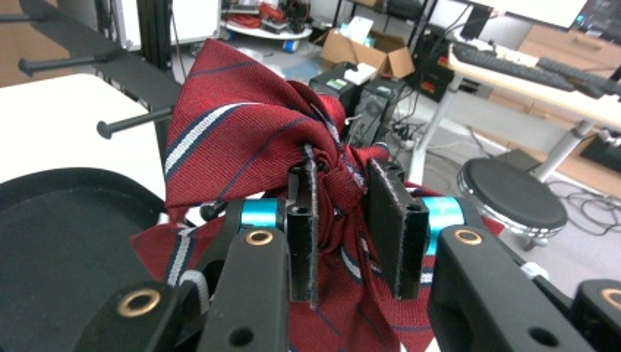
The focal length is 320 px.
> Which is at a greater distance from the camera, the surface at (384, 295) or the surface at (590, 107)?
the surface at (590, 107)
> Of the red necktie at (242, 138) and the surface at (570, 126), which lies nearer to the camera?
the red necktie at (242, 138)
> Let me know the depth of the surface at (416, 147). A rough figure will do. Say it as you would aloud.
one thousand seven hundred fifty millimetres
